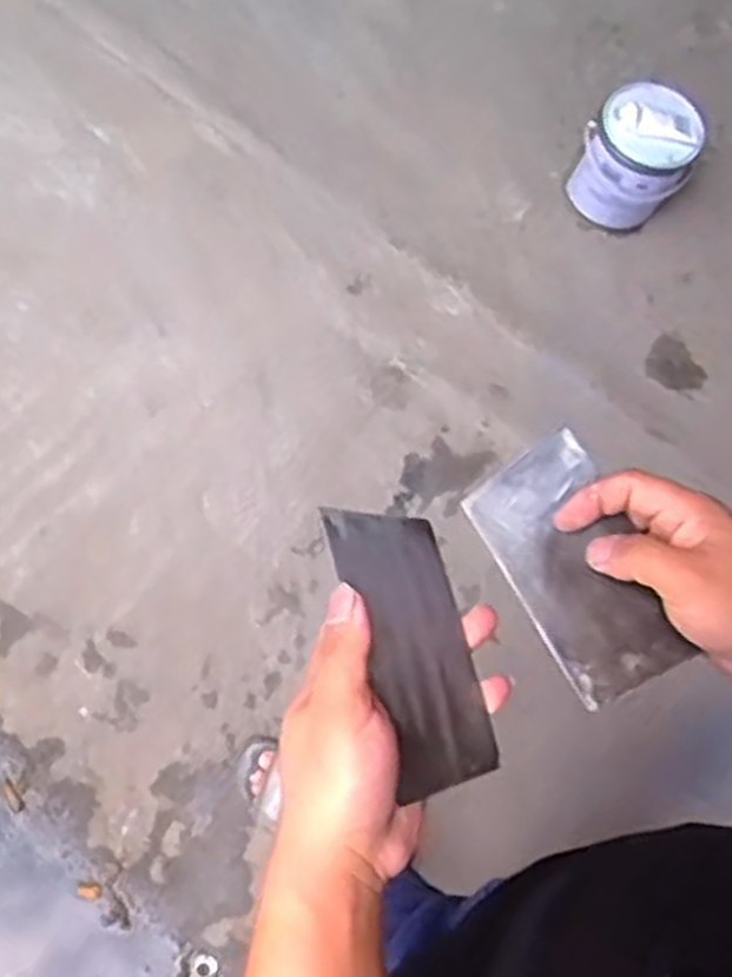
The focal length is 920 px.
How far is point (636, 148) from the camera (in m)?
1.329
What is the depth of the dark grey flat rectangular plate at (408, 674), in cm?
44.1
